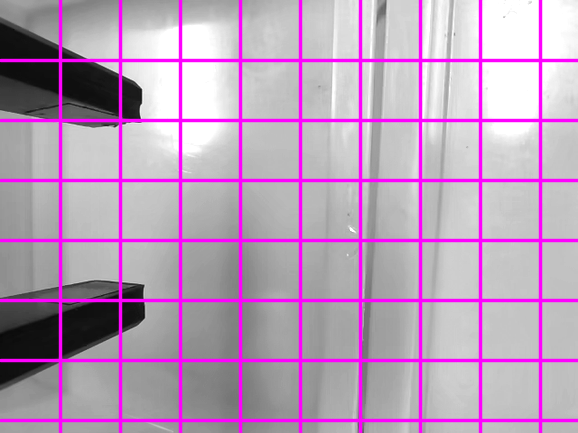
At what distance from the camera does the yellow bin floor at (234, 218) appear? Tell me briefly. Approximately 0.214 m.
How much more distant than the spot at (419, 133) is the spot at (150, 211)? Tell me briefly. Just about 0.124 m.
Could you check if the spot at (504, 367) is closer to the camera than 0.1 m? no
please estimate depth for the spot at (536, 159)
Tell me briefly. Approximately 0.155 m.
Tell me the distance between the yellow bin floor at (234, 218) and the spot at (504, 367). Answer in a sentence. It comes to 0.159 m.
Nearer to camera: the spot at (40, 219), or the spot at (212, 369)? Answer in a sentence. The closer one is the spot at (212, 369).
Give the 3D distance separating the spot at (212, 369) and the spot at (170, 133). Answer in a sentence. That's roughly 0.153 m.
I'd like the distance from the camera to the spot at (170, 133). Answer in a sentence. It's 0.230 m away.
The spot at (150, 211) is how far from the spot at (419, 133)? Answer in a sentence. It comes to 0.188 m.
